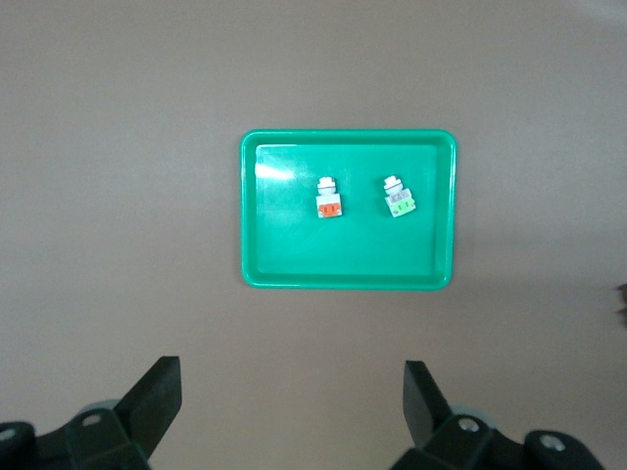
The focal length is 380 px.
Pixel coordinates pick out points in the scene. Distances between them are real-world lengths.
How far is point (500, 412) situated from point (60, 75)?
3.056 ft

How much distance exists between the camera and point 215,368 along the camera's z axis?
66.1 cm

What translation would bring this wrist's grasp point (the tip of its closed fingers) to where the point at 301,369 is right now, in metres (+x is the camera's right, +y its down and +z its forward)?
(-0.016, 0.163, 0.491)

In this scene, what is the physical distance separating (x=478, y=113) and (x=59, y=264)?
745 mm

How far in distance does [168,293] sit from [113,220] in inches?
6.07

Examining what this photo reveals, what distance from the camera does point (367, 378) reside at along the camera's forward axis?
2.144ft

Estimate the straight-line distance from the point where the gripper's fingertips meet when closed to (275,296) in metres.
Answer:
0.484

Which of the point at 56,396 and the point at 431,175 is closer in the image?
the point at 431,175

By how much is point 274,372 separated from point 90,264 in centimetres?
36.7

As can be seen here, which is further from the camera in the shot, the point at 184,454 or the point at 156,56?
the point at 184,454

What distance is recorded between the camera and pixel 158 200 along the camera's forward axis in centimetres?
63.2

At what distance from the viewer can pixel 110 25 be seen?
0.604 m

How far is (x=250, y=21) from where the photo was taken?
597 millimetres

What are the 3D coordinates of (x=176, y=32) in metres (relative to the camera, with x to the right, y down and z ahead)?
(-0.224, -0.330, 0.602)

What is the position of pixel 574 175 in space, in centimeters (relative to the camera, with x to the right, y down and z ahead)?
(41.5, -10.2, 60.5)

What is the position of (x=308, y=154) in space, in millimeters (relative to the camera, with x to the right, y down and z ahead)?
(-14, -138, 615)

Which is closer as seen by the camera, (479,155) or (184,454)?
(479,155)

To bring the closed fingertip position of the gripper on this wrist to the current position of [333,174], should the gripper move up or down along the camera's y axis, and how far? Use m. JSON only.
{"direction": "up", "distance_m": 0.167}

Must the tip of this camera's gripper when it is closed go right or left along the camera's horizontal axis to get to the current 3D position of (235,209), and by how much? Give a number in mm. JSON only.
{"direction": "left", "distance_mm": 124}

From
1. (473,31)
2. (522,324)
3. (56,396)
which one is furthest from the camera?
(56,396)

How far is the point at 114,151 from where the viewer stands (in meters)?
0.626

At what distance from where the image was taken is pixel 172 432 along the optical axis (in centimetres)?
67.7

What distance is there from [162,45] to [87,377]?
1.916 ft

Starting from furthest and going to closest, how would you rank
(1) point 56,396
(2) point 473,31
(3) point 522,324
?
(1) point 56,396 → (3) point 522,324 → (2) point 473,31

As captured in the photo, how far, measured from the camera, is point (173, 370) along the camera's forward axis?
14.5cm

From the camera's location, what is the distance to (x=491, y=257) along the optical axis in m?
0.624

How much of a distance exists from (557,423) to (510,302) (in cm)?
23.4
